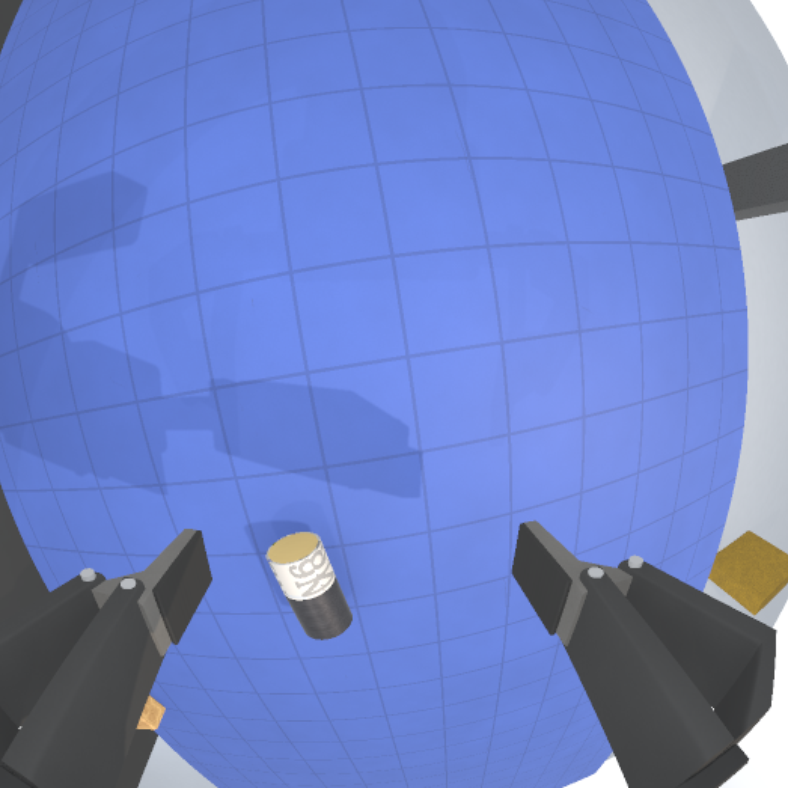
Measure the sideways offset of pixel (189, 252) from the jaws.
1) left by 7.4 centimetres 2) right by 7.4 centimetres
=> 1)
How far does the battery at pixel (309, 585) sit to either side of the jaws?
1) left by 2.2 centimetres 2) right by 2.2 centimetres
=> 1)
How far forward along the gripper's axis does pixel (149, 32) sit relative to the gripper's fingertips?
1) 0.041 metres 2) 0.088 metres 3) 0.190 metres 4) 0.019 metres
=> 1)
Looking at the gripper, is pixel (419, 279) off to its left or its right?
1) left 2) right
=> 2)
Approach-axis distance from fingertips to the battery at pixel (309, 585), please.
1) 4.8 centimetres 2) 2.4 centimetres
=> 2)
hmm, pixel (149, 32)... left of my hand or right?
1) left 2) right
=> 1)
